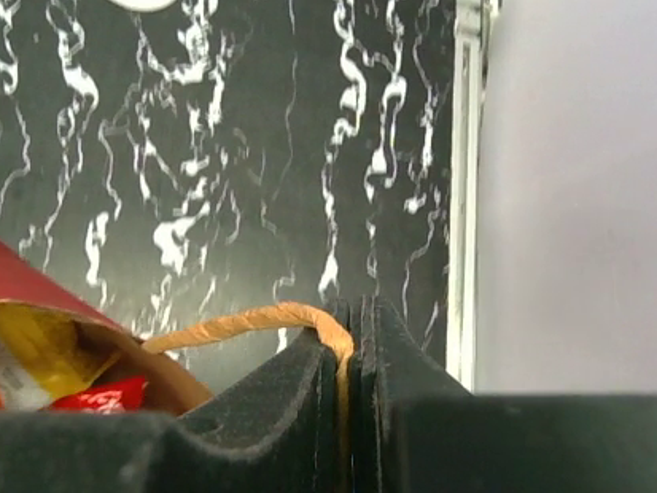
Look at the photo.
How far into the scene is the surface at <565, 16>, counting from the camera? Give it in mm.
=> about 531 millimetres
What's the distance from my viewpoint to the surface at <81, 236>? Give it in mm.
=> about 466 millimetres
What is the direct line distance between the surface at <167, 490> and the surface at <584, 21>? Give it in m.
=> about 0.549 metres
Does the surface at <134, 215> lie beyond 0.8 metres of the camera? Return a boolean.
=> false
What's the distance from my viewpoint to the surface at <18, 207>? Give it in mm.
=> about 458 millimetres
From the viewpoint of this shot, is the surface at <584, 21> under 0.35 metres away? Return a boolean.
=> false
